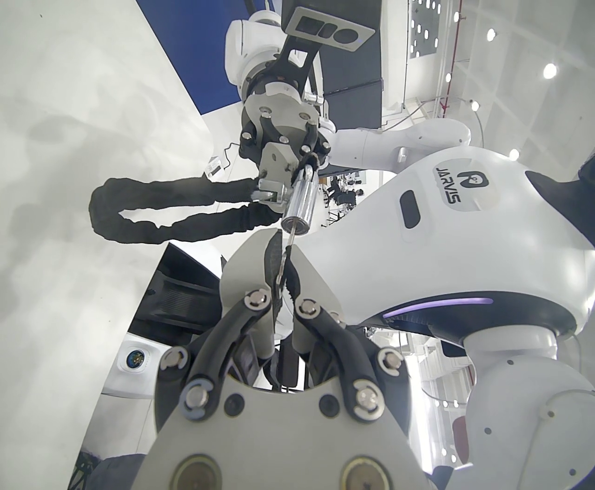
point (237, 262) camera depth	10.9 cm
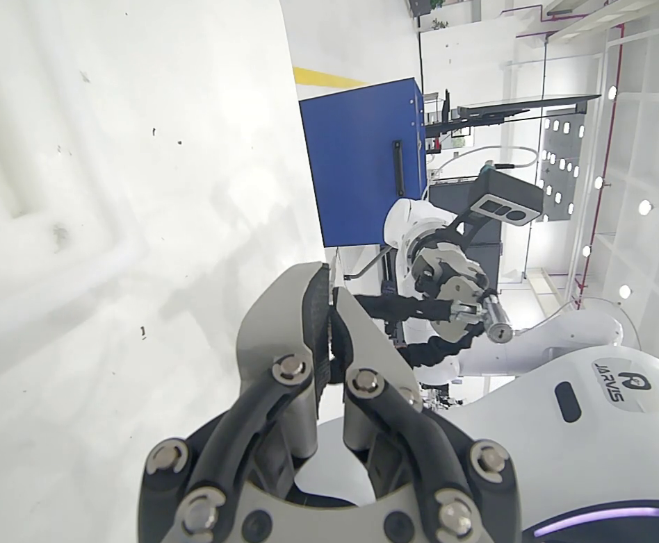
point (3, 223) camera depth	17.1 cm
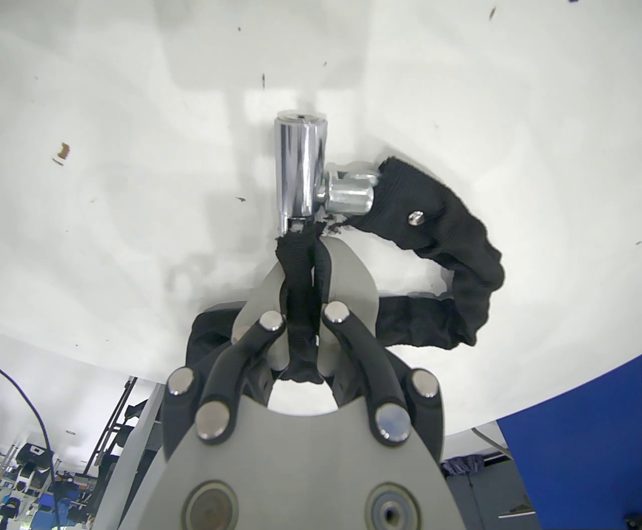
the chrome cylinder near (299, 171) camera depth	8.6 cm
